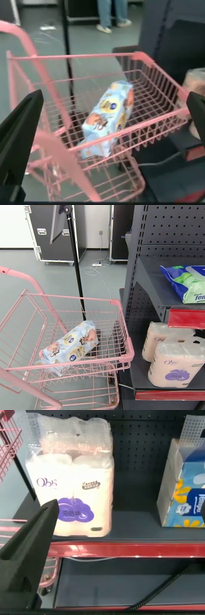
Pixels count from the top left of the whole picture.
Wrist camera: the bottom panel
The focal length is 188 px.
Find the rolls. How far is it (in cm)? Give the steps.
Location: (70, 477)
Edge pixels: (28, 474), (113, 476)
Size in the image = sqrt((113 - 28)**2 + (476 - 474)**2) = 85 px
Physical size ~ 15.6 cm
Depth = focal length * physical size / size in the image = 188 * 15.6 / 85 = 34.5 cm
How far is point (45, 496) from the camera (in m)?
0.38
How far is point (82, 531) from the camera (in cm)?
43.5
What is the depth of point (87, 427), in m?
0.34
